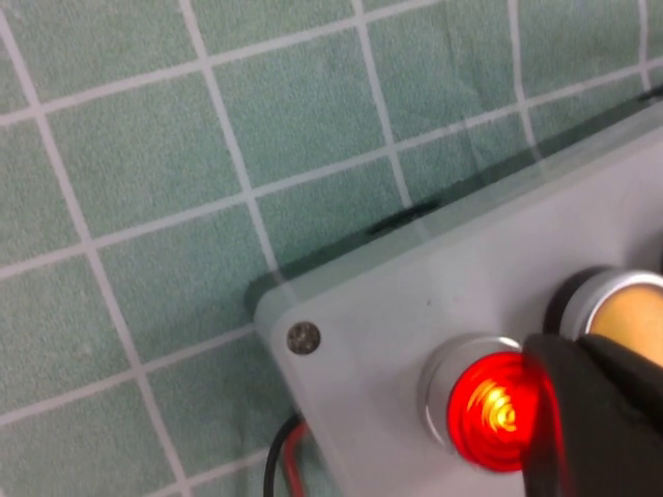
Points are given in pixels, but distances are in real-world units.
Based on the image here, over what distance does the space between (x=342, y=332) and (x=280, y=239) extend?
0.07 meters

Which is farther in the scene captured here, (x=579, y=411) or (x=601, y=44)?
(x=601, y=44)

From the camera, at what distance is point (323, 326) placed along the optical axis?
122 millimetres

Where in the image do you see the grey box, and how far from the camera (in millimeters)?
(414, 300), 125 millimeters

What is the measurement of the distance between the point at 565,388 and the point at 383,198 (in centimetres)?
10.1

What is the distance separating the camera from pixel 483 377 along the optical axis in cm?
11.6

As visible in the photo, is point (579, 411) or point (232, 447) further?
point (232, 447)

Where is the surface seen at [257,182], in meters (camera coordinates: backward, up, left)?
(-0.180, 0.021, 0.019)

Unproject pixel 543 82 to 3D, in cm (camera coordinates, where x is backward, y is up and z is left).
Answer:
(-19.3, 5.3, -6.7)

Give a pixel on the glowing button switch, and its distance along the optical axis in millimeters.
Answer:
(491, 411), 115 millimeters

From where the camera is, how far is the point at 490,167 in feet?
0.63

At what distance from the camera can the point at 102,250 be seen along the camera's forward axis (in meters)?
0.17

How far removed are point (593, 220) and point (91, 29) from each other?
13.2cm

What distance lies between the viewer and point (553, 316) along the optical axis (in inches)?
5.16

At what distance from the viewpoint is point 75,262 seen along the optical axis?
17.2 centimetres

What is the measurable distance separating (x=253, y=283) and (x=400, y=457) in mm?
73

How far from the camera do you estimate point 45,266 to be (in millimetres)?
171

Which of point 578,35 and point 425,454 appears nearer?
point 425,454

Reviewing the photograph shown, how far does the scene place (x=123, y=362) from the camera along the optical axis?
0.18m
